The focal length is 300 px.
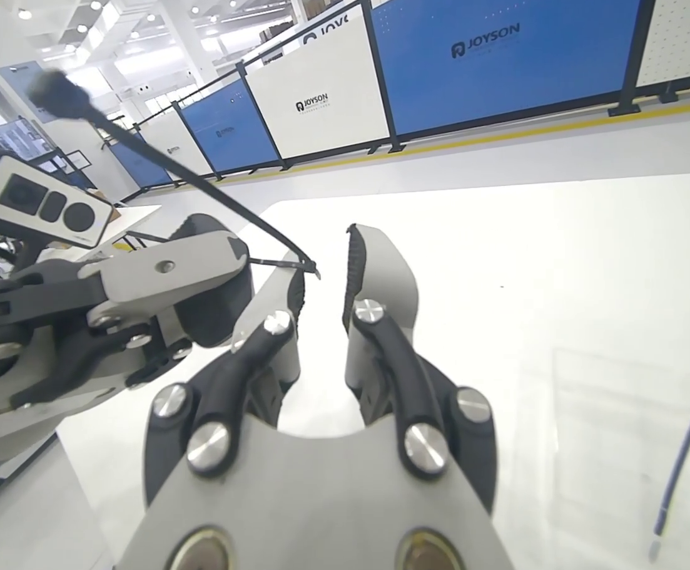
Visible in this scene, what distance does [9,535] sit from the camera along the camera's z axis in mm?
1102

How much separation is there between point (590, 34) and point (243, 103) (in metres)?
2.641

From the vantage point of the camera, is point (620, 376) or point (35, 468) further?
point (35, 468)

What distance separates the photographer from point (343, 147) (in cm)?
258.7

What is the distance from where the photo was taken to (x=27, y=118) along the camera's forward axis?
10.974 ft

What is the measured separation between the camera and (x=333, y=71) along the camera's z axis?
2.134 metres

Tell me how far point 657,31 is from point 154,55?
6.446m

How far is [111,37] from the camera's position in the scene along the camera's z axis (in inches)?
158.10

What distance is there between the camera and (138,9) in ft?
12.320

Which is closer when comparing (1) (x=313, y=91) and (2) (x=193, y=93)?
(1) (x=313, y=91)

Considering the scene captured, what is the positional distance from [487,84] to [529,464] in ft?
7.821

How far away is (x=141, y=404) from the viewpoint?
0.350 meters

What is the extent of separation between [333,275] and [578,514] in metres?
0.312

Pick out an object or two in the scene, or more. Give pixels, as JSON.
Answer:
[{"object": "thin black plastic zip tie", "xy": [237, 207]}, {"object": "dark blue zip tie", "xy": [684, 452]}]

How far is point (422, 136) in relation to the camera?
7.499 feet

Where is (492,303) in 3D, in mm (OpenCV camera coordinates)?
(152, 17, 303)

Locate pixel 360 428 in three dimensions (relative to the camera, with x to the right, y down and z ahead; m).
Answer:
(0.014, 0.121, 0.257)
